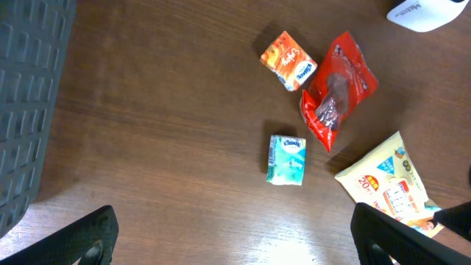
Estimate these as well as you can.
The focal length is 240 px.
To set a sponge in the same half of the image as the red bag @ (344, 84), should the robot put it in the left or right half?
right
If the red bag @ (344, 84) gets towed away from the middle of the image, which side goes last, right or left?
left
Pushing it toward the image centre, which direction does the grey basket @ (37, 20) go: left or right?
right
